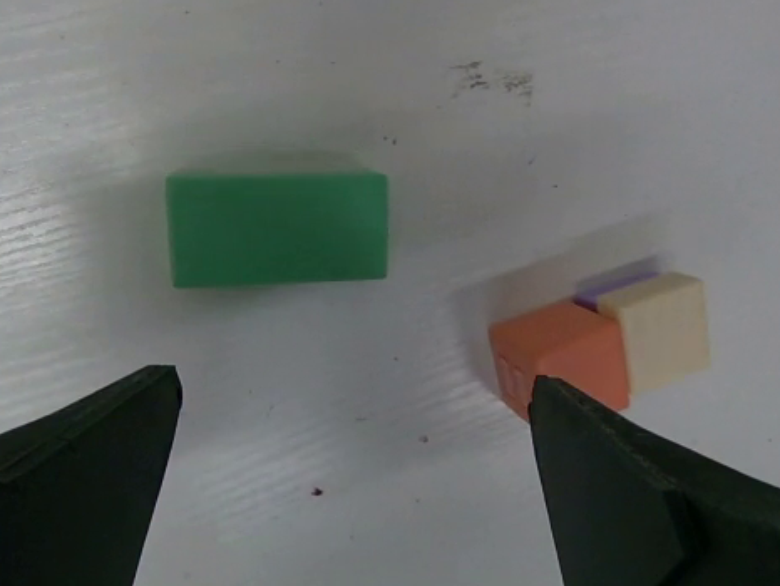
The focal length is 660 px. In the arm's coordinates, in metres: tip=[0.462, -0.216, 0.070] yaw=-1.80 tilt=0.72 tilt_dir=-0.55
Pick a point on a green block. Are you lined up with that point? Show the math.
Green block: pixel (240, 228)
Where the gripper would land if it went straight down: (310, 334)
Error right in the image ≈ -0.021 m
Error up in the image ≈ 0.033 m
Image right, in the arm's axes = (cos(yaw), sin(yaw)) = (cos(-1.80), sin(-1.80)) = (-0.227, -0.974)
Image up, in the arm's axes = (-sin(yaw), cos(yaw)) = (0.974, -0.227)
Move = error right × image right + error up × image up = -0.021 × (-0.227, -0.974) + 0.033 × (0.974, -0.227) = (0.037, 0.013) m
Target = tip + move = (0.462, -0.216) + (0.037, 0.013) = (0.499, -0.203) m
Length of the move = √(0.037² + 0.013²) = 0.039 m
Lined up (within 0.02 m)? 0.039 ≥ 0.02, so no
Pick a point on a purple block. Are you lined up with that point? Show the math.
Purple block: pixel (586, 298)
Where the gripper would land if it went straight down: (310, 334)
Error right in the image ≈ 0.089 m
Error up in the image ≈ 0.009 m
Image right, in the arm's axes = (cos(yaw), sin(yaw)) = (cos(-1.80), sin(-1.80)) = (-0.227, -0.974)
Image up, in the arm's axes = (-sin(yaw), cos(yaw)) = (0.974, -0.227)
Move = error right × image right + error up × image up = 0.089 × (-0.227, -0.974) + 0.009 × (0.974, -0.227) = (-0.011, -0.089) m
Target = tip + move = (0.462, -0.216) + (-0.011, -0.089) = (0.451, -0.305) m
Length of the move = √((-0.011)² + (-0.089)²) = 0.090 m
Lined up (within 0.02 m)? 0.090 ≥ 0.02, so no
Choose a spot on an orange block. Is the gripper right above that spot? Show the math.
Orange block: pixel (561, 340)
Where the gripper would land if it went straight down: (310, 334)
Error right in the image ≈ 0.070 m
Error up in the image ≈ 0.000 m
Image right, in the arm's axes = (cos(yaw), sin(yaw)) = (cos(-1.80), sin(-1.80)) = (-0.227, -0.974)
Image up, in the arm's axes = (-sin(yaw), cos(yaw)) = (0.974, -0.227)
Move = error right × image right + error up × image up = 0.070 × (-0.227, -0.974) + 0.000 × (0.974, -0.227) = (-0.016, -0.068) m
Target = tip + move = (0.462, -0.216) + (-0.016, -0.068) = (0.446, -0.284) m
Length of the move = √((-0.016)² + (-0.068)²) = 0.070 m
Lined up (within 0.02 m)? 0.070 ≥ 0.02, so no
